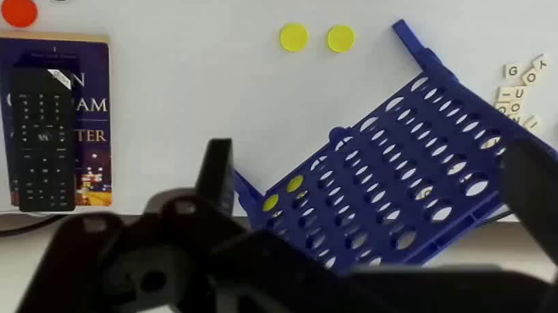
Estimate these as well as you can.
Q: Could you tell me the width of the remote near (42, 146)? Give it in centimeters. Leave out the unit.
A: 6.3
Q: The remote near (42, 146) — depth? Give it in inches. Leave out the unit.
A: 21.0
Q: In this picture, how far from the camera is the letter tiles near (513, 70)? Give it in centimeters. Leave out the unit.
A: 61.7
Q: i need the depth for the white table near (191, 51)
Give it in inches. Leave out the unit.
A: 21.7
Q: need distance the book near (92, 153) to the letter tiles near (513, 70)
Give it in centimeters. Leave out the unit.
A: 51.0
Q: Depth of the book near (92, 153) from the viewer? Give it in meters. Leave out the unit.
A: 0.569
